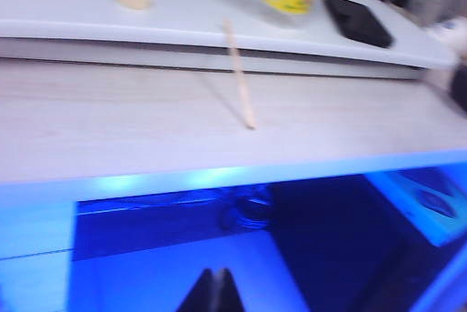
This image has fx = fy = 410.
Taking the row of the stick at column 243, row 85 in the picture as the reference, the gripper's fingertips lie below it.
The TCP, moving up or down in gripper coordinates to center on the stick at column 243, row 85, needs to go 4.9 in down.
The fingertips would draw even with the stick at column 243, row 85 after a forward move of 14.9 in.
